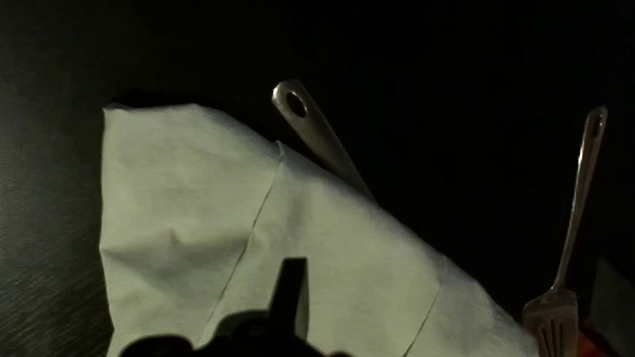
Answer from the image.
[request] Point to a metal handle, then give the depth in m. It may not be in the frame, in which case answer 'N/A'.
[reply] (322, 135), 0.328 metres
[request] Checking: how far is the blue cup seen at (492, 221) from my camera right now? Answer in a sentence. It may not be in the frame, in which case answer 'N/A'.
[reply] N/A
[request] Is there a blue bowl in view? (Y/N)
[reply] N
